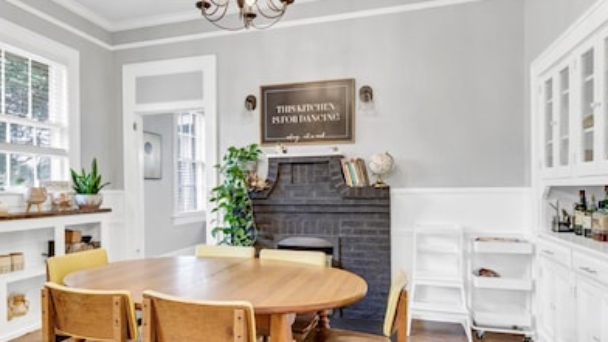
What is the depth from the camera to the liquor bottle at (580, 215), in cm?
293.6
